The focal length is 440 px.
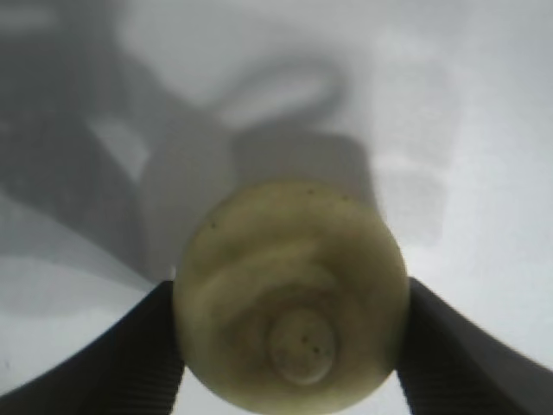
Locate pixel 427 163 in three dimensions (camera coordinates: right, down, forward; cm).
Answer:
(4.5, -1.0, 13.5)

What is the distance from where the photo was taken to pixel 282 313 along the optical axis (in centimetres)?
9.2

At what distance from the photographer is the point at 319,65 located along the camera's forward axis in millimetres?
123

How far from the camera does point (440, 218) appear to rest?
141mm

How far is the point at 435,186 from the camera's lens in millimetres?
137

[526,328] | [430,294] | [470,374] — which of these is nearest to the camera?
[470,374]

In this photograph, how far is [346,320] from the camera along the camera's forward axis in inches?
3.67

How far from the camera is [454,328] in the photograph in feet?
0.295

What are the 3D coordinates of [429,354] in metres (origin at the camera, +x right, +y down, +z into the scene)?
(0.031, 0.033, 0.094)

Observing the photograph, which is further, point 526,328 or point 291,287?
point 526,328

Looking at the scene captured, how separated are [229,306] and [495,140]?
0.095m

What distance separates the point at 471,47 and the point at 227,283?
0.309 ft

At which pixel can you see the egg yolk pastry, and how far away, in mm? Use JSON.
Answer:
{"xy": [289, 293], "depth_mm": 93}

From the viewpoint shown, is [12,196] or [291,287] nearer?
[291,287]

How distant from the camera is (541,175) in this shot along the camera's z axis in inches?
5.49

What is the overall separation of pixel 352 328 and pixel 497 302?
0.087 m

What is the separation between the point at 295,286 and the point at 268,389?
22 mm

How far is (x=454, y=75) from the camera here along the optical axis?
128 millimetres
